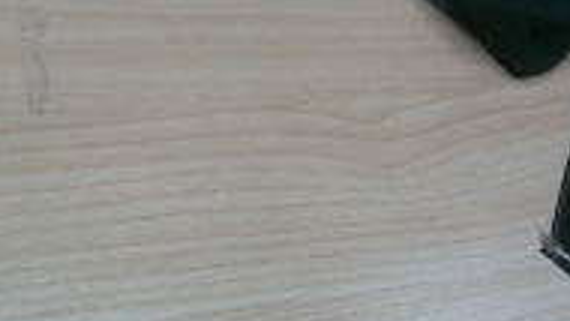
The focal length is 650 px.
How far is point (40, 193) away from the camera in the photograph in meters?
0.188

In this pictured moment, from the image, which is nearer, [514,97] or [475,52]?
[514,97]

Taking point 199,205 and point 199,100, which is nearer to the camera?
point 199,205

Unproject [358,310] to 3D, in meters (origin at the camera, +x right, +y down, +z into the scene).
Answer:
(0.018, 0.039, 0.180)

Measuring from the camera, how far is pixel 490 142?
25.2cm

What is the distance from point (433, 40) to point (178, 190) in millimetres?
163

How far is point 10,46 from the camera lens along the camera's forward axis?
0.805 ft

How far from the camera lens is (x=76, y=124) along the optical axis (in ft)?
0.708

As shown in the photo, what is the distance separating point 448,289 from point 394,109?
0.285 feet

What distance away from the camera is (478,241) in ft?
0.688

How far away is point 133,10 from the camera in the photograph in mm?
286

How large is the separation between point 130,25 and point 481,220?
16.0 cm

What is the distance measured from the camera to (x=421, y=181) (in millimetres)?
227

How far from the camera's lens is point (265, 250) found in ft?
0.620

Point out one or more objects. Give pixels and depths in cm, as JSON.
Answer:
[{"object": "folded black cloth", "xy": [544, 4], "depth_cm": 31.1}]

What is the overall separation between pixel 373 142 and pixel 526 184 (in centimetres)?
5.1

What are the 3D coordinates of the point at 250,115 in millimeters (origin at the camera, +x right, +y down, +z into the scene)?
(-13, -17, 239)

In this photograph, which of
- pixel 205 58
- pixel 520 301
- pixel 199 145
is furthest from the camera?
pixel 205 58
